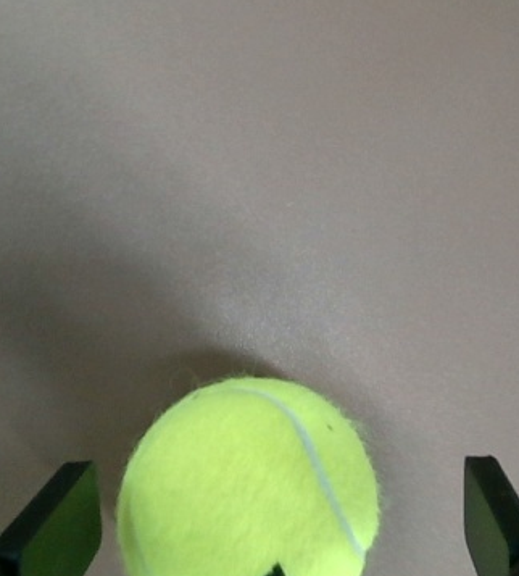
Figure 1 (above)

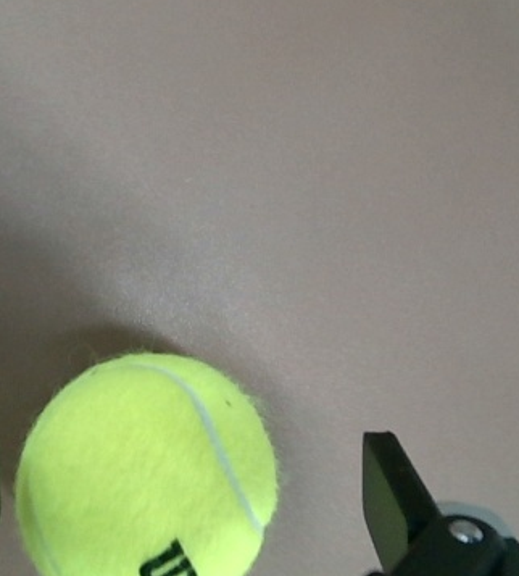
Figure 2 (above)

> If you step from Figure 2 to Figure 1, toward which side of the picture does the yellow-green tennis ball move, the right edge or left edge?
right edge
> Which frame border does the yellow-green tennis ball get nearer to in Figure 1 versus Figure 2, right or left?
right
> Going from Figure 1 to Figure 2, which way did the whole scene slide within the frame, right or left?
left
